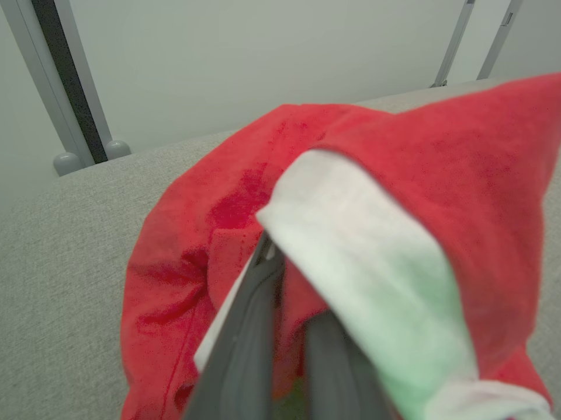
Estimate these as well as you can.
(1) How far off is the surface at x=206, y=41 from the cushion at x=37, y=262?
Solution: 43.5 centimetres
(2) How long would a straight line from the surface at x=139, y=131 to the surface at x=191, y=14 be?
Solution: 21.5 centimetres
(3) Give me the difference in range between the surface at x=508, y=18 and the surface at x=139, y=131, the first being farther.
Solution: 19.9 centimetres
